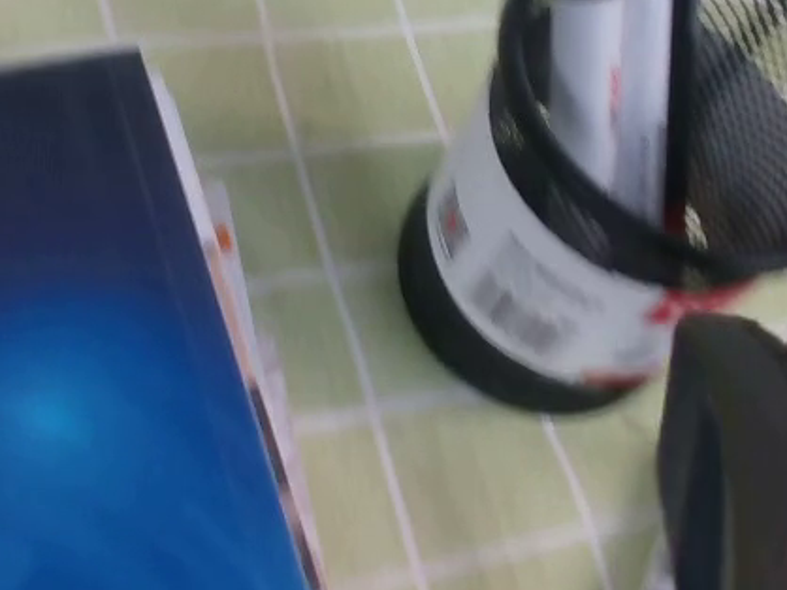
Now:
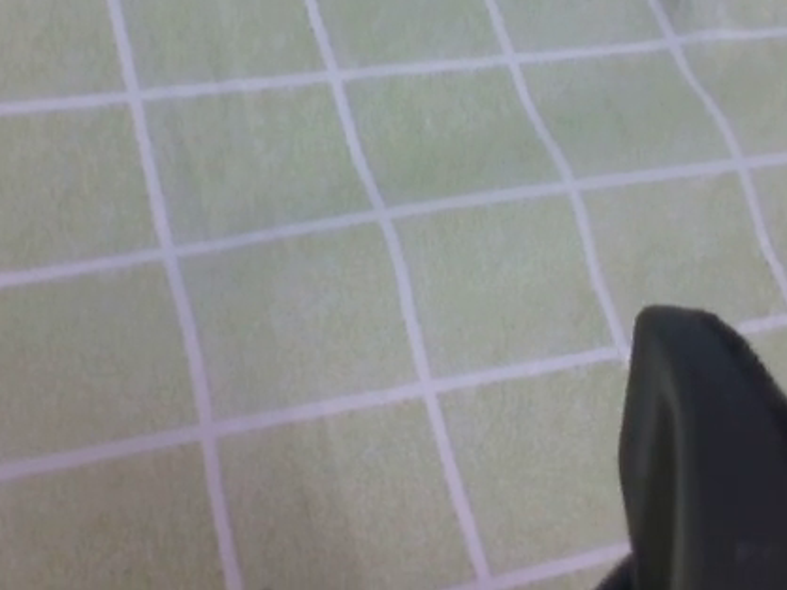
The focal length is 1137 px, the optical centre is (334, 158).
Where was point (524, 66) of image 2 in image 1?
out of view
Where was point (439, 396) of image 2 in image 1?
[413, 39]
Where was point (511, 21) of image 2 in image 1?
out of view
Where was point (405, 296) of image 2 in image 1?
out of view
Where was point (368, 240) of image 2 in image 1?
out of view
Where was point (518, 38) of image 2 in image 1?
out of view
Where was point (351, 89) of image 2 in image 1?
out of view
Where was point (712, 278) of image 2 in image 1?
out of view
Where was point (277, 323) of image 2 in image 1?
out of view
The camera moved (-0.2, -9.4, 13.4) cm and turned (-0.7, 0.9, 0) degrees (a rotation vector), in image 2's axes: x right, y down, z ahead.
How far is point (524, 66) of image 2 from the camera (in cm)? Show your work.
Same point in image 1: out of view, so can't triangulate
Depth ≈ 29.1 cm
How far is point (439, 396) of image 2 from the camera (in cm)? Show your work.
Same point in image 1: (413, 39)
Lens distortion: small
Corrected for the turn = (413, 39) rotated by (0.7, -0.9, 0) degrees = (395, 25)
Disparity in y = 25 - 396 = -371 px
Pixels from centre = 25 - 158 = -133 px
Depth = (focal length × move down - pixels from centre × move ahead) / disparity = (1137 × (-9.4) - (-133) × 13.4) / (-371) = (-10687.8 - (-1782.2)) / (-371) = -8905.6 / (-371) = 24.0 cm
